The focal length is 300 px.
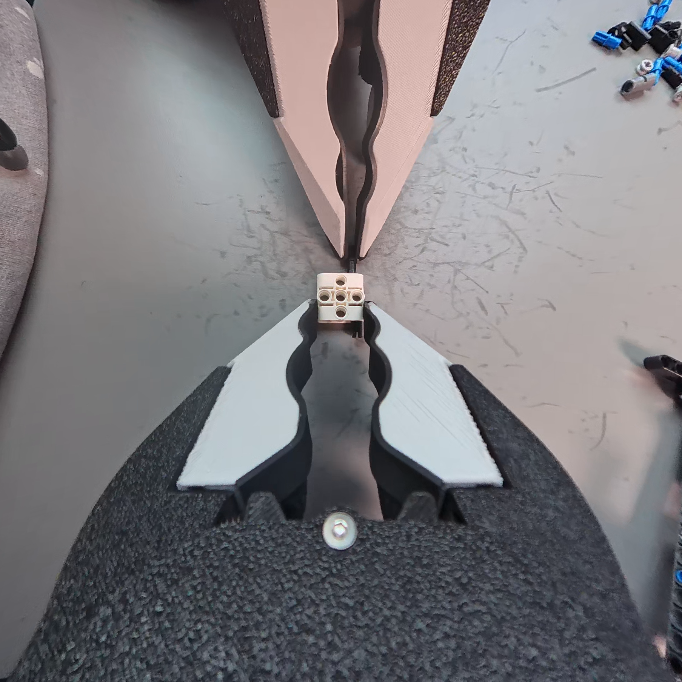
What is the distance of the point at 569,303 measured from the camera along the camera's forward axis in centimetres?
16.2

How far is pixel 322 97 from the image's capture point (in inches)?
4.29

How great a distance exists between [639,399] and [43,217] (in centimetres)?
31.9

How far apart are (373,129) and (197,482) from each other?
0.132 meters

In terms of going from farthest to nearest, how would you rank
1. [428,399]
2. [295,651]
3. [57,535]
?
[57,535] → [428,399] → [295,651]

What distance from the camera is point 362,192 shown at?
0.138m

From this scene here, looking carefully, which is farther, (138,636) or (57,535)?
(57,535)

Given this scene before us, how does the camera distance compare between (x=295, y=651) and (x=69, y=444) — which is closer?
(x=295, y=651)

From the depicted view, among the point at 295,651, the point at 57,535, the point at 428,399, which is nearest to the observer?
the point at 295,651

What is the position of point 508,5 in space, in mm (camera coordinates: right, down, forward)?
(107, -213, 187)

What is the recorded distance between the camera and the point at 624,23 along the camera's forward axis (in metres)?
0.180

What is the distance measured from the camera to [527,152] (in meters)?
0.174

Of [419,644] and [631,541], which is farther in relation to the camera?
[631,541]

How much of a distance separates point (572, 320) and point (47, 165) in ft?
0.934

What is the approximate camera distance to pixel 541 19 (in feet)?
0.612

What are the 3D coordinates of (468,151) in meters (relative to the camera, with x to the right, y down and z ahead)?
(0.073, -0.110, 0.172)

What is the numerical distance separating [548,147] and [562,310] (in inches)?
3.85

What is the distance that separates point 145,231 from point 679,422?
29.2cm

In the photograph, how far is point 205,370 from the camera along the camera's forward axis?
0.148 m

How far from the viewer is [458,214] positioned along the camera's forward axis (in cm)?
16.6

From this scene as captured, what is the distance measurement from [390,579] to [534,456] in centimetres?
4.4

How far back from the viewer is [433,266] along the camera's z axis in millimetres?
162

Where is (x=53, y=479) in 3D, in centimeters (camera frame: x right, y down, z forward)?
(-12.8, 6.1, 13.8)
